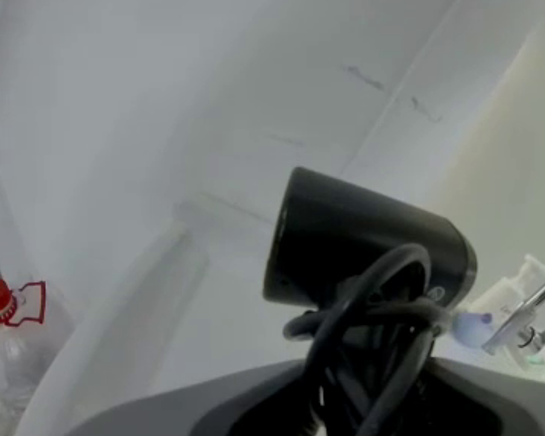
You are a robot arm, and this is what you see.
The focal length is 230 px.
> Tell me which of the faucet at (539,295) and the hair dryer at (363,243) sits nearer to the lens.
The hair dryer.
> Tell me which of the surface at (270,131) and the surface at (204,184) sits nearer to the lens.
The surface at (270,131).
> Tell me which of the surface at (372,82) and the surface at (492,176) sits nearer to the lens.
The surface at (372,82).
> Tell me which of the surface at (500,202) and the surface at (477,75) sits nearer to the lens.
The surface at (477,75).
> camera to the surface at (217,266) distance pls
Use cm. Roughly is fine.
~30 cm.
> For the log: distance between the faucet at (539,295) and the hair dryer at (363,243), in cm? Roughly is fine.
~35 cm.
